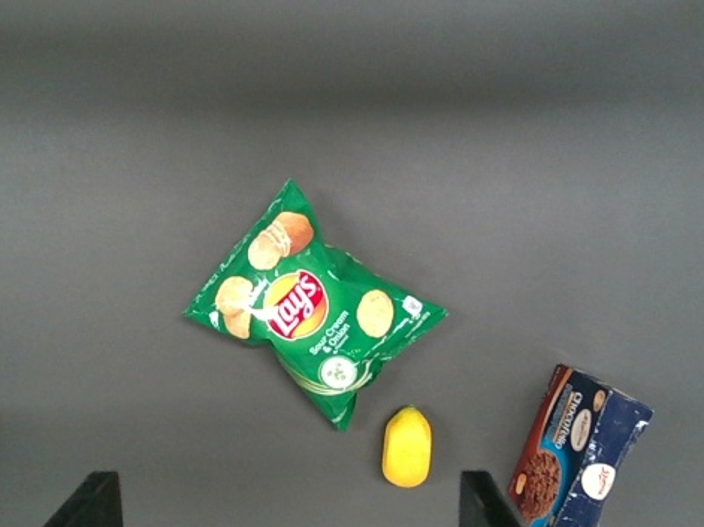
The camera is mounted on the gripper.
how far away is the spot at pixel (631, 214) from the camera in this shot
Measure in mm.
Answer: Looks like 607 millimetres.
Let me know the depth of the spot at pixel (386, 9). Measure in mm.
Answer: The spot at pixel (386, 9) sits about 581 millimetres away.
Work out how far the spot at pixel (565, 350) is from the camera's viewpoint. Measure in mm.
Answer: It's about 612 millimetres away.
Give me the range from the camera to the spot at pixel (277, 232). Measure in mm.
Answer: It's about 549 millimetres away.
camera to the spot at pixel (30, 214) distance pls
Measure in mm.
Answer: Around 569 millimetres.
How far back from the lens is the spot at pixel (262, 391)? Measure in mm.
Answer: Estimated at 597 millimetres.
